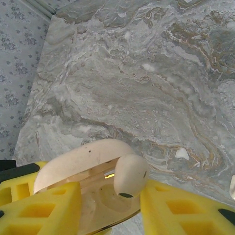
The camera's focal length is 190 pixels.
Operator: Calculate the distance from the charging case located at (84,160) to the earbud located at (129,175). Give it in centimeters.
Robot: ~2.3 centimetres
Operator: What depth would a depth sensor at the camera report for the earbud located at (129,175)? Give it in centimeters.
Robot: Its depth is about 7.7 centimetres.
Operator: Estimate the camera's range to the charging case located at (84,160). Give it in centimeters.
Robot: Roughly 8.8 centimetres from the viewpoint.
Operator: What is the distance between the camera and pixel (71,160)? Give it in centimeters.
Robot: Maybe 9.0 centimetres.
